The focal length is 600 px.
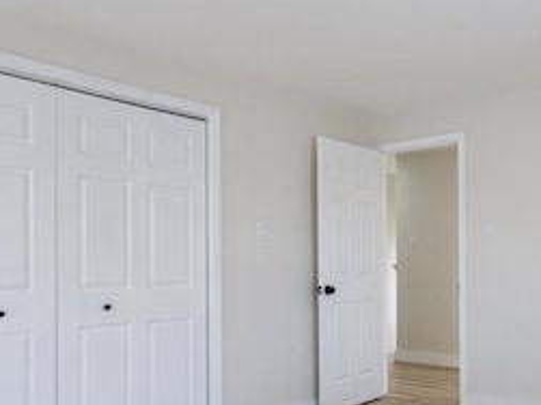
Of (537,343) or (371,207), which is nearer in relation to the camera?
(537,343)

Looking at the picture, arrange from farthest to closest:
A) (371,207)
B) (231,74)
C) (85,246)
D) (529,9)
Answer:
(371,207)
(231,74)
(85,246)
(529,9)

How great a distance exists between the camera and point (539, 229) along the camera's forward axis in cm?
419

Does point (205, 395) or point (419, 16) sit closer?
point (419, 16)

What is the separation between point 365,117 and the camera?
5235mm

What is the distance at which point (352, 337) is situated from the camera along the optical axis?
4.83 metres

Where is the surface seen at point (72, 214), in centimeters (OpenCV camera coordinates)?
(-103, 8, 350)

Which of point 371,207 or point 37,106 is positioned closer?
point 37,106

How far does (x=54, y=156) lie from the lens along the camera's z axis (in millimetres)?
3477

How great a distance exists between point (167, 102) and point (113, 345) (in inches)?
58.4

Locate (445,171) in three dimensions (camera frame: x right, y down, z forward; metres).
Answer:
(2.07, -0.36, 6.89)

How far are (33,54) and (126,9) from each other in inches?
21.8

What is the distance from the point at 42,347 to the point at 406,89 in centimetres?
295

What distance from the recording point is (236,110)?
4.28 meters

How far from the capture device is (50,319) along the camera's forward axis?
338cm

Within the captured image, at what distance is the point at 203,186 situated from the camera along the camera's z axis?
408 centimetres

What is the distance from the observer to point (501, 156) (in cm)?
446

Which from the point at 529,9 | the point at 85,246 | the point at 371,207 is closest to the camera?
the point at 529,9

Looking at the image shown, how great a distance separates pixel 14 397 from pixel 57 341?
13.2 inches

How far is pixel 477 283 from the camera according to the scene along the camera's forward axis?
451cm

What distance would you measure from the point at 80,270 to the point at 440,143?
291 centimetres

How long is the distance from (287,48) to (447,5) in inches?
41.3

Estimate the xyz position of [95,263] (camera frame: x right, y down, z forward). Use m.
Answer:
(-0.94, 0.36, 3.57)
